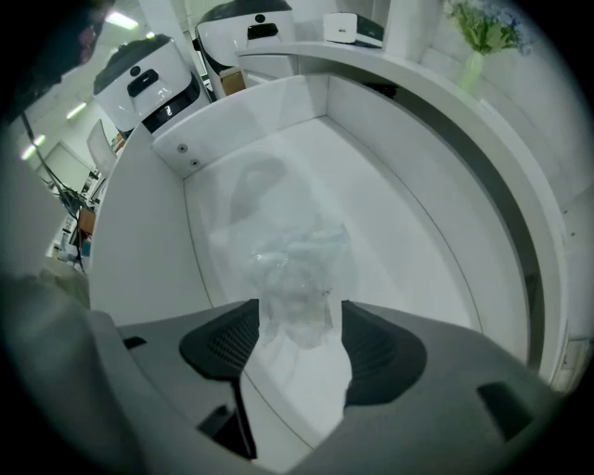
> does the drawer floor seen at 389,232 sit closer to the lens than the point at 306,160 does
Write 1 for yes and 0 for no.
1
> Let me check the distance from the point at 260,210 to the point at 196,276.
Roughly 11cm
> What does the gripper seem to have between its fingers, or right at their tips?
a clear, crinkled plastic bag
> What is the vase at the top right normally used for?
holding flowers
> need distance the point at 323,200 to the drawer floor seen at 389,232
Roughly 8cm
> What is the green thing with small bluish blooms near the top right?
a bunch of flowers
